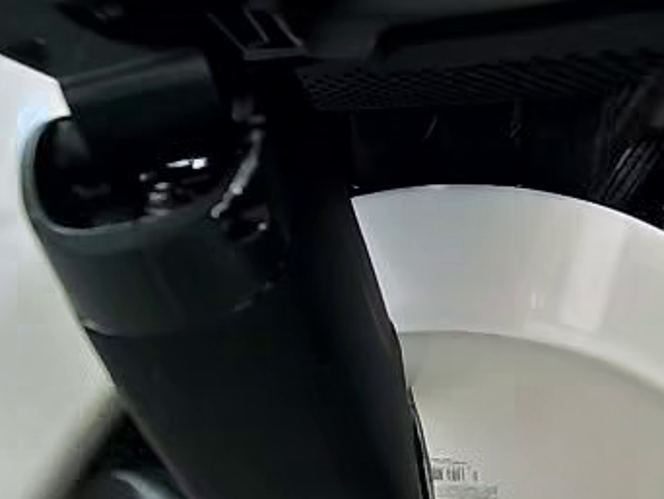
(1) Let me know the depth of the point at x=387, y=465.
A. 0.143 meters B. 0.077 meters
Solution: B
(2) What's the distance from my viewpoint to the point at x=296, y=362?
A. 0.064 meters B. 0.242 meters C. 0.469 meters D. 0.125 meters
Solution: A
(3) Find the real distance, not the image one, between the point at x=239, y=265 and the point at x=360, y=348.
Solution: 0.020 meters.
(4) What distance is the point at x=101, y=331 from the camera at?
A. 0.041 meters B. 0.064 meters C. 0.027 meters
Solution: B
